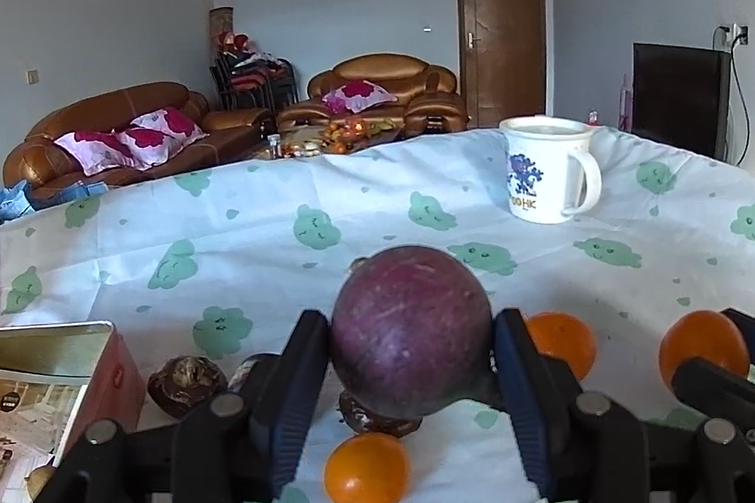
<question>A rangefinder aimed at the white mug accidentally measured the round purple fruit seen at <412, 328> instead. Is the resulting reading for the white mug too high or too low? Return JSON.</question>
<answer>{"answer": "too low"}</answer>
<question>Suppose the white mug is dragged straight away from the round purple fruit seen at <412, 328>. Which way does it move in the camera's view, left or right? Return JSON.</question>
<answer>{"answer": "right"}</answer>
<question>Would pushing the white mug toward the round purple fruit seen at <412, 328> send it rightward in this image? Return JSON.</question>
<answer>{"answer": "no"}</answer>
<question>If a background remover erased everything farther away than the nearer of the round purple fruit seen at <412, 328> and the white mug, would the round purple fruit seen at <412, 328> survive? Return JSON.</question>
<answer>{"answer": "yes"}</answer>
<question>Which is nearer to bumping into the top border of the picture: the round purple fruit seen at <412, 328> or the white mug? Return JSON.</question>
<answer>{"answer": "the white mug"}</answer>
